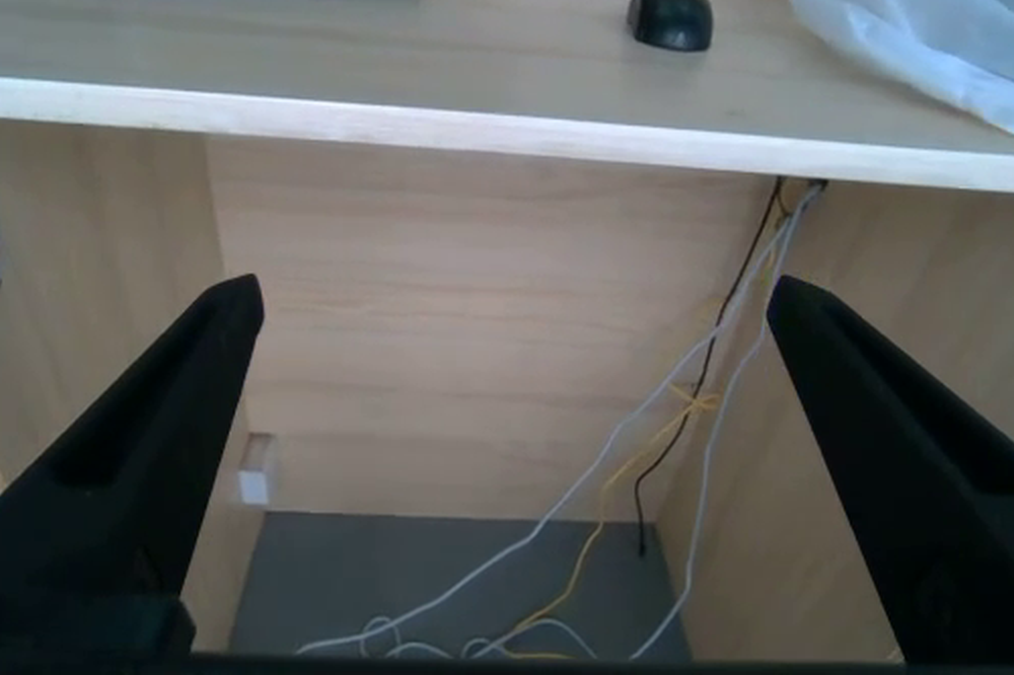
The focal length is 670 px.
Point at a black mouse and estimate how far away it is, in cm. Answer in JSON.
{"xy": [668, 17], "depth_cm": 42.5}
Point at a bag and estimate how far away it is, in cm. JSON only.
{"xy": [984, 23], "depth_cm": 33.9}
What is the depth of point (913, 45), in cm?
36.2
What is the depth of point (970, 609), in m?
0.078
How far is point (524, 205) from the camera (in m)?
0.844
